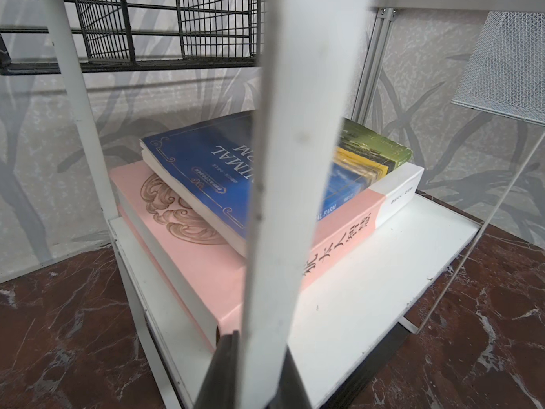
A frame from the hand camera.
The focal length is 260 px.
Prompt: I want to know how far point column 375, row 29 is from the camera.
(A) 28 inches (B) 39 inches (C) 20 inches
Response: (A) 28 inches

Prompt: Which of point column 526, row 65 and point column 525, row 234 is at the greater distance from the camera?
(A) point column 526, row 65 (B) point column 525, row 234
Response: (B) point column 525, row 234

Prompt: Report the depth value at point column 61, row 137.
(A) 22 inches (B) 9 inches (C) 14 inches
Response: (C) 14 inches

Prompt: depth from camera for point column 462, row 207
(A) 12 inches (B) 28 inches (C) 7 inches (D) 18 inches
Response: (B) 28 inches

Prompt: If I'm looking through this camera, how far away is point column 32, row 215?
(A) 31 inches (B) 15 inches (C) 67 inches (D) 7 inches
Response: (B) 15 inches

